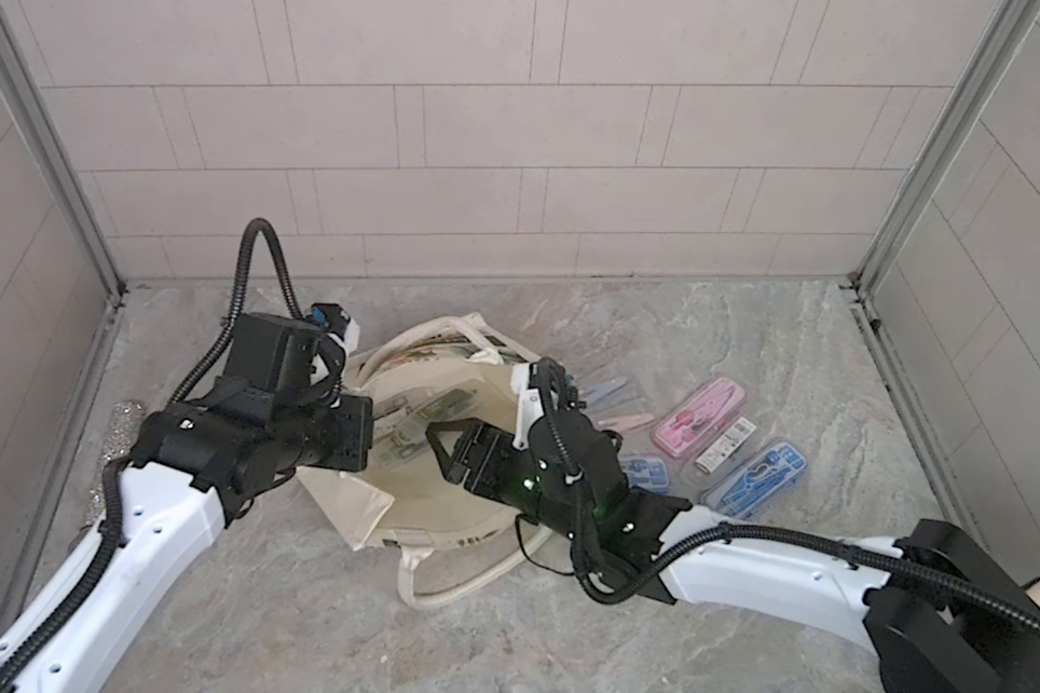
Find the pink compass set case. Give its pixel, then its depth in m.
(680, 437), 1.023 m
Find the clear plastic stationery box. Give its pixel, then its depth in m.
(737, 434), 1.013 m
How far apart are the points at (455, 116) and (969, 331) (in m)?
0.716
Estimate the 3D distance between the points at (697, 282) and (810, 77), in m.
0.333
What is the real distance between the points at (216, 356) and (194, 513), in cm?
13.7
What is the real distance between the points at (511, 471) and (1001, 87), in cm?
77.9
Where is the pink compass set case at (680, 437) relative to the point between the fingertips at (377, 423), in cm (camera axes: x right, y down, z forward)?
36.6, 4.1, 23.2
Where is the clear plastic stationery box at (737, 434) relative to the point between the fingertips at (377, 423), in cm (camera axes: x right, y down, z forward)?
43.6, 3.5, 22.2
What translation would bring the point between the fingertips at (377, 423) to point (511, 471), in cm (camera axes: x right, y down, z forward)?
13.0, 3.8, -6.0
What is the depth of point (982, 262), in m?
1.004
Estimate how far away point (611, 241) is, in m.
1.200
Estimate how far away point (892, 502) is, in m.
0.972
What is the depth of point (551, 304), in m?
1.184
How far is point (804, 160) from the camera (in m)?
1.087
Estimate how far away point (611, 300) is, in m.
1.192
